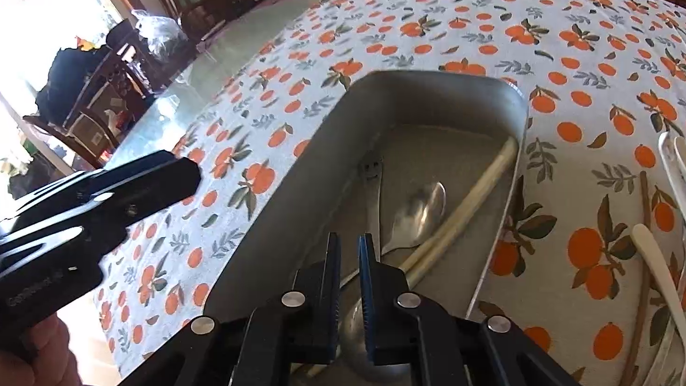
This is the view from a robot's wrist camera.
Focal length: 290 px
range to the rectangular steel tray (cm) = 15.3
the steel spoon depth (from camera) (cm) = 17.1
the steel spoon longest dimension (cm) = 5.4
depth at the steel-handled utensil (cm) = 21.1
